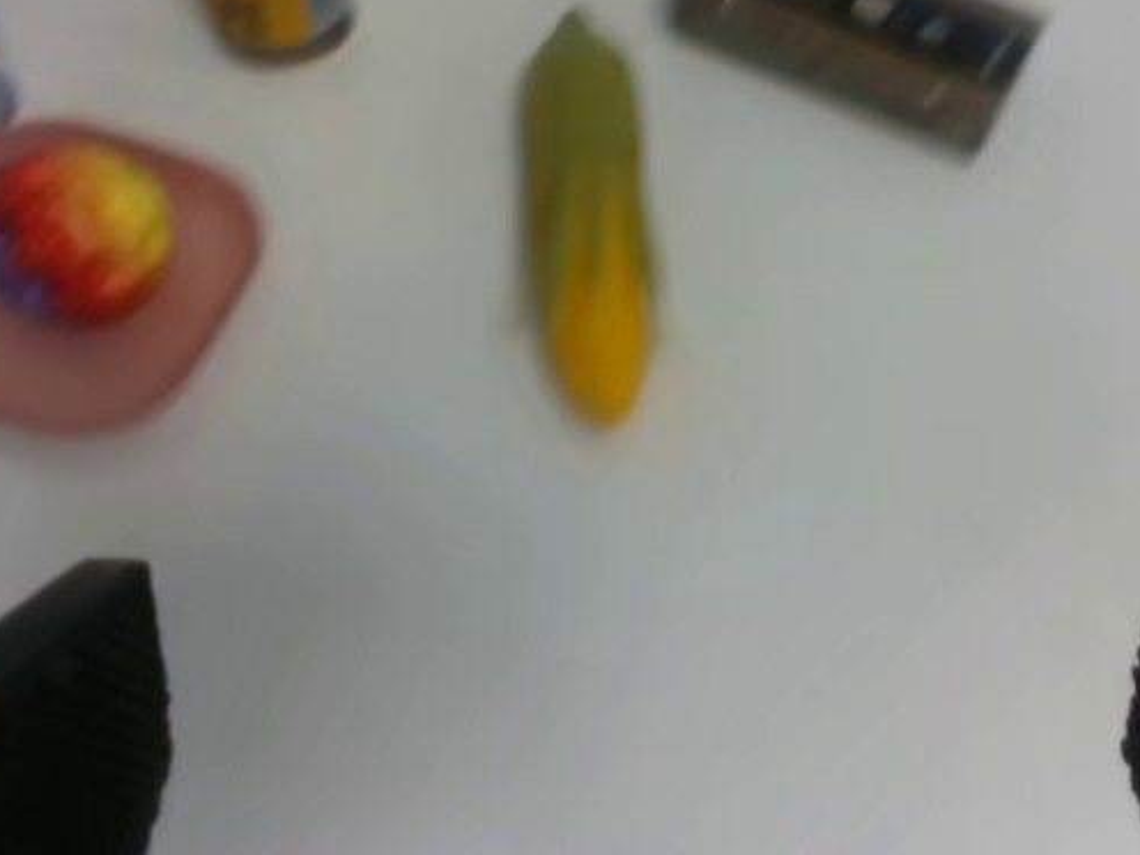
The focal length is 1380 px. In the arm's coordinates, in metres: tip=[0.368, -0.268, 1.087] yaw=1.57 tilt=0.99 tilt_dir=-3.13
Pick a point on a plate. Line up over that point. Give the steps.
Plate: at (205, 316)
Where the gripper would land: below the picture
Offset right in the picture ~ -0.166 m
Offset up in the picture ~ 0.250 m
Picture right, in the arm's axes = (cos(yaw), sin(yaw)) = (cos(1.57), sin(1.57)) = (0.001, 1.000)
Picture up, in the arm's axes = (-sin(yaw), cos(yaw)) = (-1.000, 0.001)
Move = offset right * picture right + offset up * picture up = -0.166 * (0.001, 1.000) + 0.250 * (-1.000, 0.001) = (-0.250, -0.166) m
Target = tip + move = (0.368, -0.268) + (-0.250, -0.166) = (0.118, -0.434) m
Distance to move = sqrt((-0.250)**2 + (-0.166)**2) = 0.300 m
Already lined up (within 0.02 m)? 0.300 >= 0.02, so no
